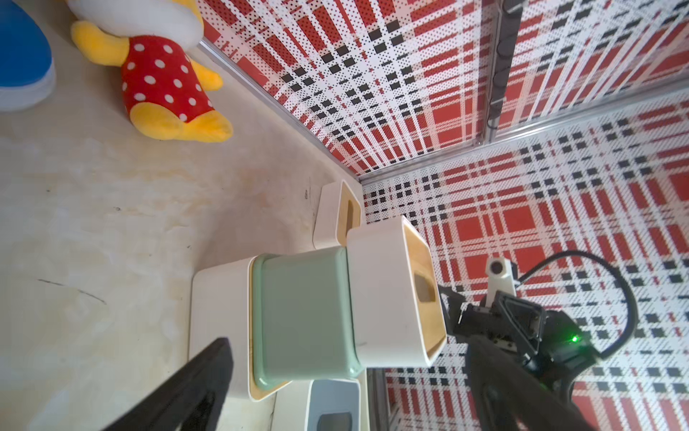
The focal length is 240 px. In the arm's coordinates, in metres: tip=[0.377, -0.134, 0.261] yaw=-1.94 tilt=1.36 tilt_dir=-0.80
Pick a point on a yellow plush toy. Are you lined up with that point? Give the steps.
Yellow plush toy: pixel (135, 35)
Spot straight below the gripper: (60, 375)
Offset right in the image ≈ -0.105 m (as if seen from straight overhead; perspective puts the point's pixel right of the landing spot)
Offset up in the image ≈ 0.263 m
Image right, in the arm's axes = (cos(yaw), sin(yaw)) = (cos(-1.94), sin(-1.94)) = (-0.361, -0.933)
Image up, in the arm's axes = (-sin(yaw), cos(yaw)) = (0.933, -0.361)
Move = offset right * image right + offset up * image up = -0.105 * (-0.361, -0.933) + 0.263 * (0.933, -0.361) = (0.283, 0.003) m
Goal = tip + move = (0.377, -0.134) + (0.283, 0.003) = (0.660, -0.131) m
Distance to move = sqrt(0.283^2 + 0.003^2) = 0.283 m
Lined up (within 0.02 m)? 0.283 >= 0.02, so no
